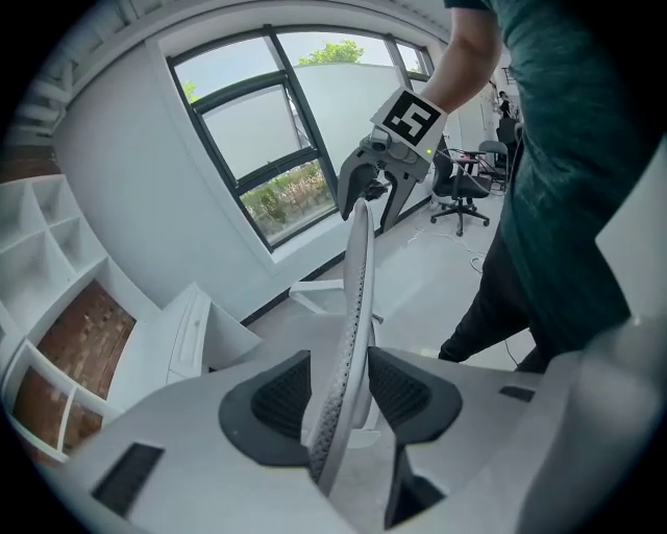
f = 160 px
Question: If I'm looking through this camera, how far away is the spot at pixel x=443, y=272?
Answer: 111.1 cm

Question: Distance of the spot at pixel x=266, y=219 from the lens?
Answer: 145.6 cm

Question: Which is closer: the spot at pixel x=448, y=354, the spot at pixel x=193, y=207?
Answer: the spot at pixel x=448, y=354

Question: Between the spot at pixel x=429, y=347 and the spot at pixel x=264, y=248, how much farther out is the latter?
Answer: 41.4 cm

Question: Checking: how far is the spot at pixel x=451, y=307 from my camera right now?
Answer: 91.1 cm

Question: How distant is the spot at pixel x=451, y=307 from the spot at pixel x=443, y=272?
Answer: 31.4 cm

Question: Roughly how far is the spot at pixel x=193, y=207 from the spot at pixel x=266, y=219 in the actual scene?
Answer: 69.3 cm

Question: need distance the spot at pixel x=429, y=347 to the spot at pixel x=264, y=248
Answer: 139.2 cm

